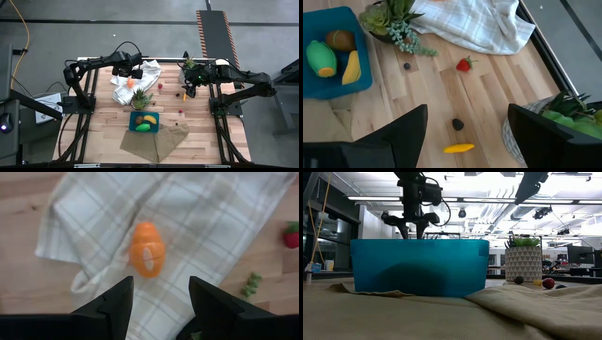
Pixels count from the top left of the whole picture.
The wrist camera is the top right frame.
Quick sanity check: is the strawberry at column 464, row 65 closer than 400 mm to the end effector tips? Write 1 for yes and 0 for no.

1

